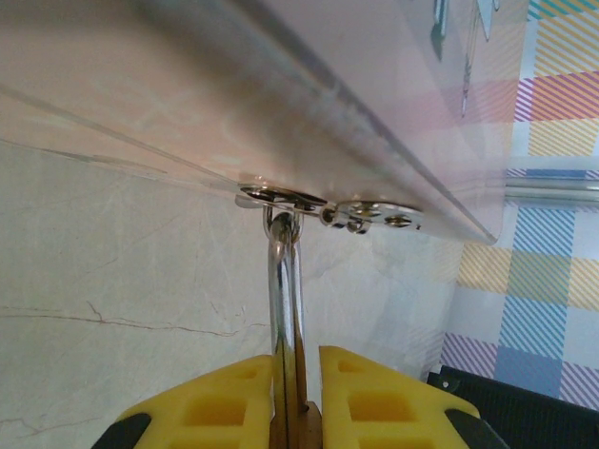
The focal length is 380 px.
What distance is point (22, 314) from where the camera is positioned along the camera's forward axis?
0.281 ft

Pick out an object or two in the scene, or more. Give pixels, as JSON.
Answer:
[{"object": "hasp", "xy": [329, 208]}]

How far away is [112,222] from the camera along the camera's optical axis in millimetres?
102

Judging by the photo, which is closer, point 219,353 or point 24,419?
point 24,419

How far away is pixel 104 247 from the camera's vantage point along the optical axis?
101 millimetres

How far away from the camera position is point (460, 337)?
646mm

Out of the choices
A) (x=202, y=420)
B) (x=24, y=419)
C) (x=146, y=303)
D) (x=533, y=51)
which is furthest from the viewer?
(x=533, y=51)

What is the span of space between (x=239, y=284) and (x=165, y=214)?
48 mm

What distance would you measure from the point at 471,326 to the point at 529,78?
1.319ft

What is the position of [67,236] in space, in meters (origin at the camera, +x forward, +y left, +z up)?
(0.092, 0.058, -0.003)

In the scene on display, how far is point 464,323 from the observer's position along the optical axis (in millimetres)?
654

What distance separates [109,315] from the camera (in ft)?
0.343

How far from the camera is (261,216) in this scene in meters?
0.161

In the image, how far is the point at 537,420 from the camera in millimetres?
401

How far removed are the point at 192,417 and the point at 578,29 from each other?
56.7 cm

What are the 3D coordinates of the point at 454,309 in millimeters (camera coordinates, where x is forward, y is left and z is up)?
(673, -279, -153)

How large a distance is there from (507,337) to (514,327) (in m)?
0.021

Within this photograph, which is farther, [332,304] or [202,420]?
[332,304]
